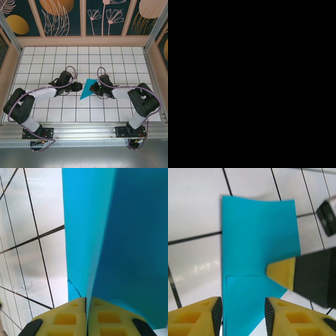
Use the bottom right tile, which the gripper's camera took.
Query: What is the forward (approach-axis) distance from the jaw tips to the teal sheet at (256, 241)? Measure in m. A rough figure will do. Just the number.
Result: 0.11
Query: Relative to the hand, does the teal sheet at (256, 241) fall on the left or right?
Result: right
